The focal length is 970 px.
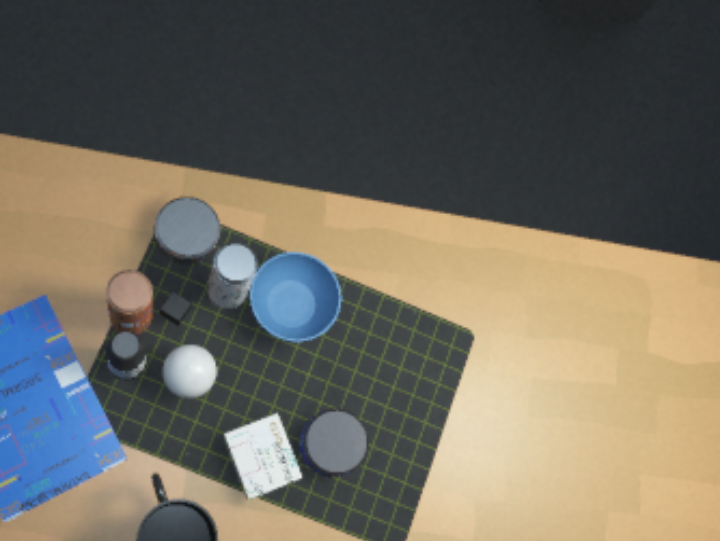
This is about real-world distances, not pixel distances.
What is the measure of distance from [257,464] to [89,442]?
0.676ft

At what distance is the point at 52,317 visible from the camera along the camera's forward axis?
120.7cm

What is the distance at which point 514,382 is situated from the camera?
1339 mm

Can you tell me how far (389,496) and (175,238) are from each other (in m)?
0.434

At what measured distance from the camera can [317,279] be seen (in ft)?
4.260

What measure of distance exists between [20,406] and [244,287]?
0.306 metres

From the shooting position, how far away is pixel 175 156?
206.7cm

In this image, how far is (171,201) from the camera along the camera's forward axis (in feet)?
4.165

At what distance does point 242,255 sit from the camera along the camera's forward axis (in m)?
1.165

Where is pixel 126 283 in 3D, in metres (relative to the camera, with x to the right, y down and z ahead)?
(-0.272, 0.015, 1.126)

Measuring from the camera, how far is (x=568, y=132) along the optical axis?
90.04 inches

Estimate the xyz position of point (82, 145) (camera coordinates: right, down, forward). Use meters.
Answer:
(-0.580, -0.262, 2.031)

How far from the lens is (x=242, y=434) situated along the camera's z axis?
1.214 meters

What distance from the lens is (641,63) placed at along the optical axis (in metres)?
2.383

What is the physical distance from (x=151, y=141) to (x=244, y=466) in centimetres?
104.8

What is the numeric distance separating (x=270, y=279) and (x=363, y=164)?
2.978 ft

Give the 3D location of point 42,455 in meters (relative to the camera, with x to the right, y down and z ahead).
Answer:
(-0.382, 0.222, 1.161)
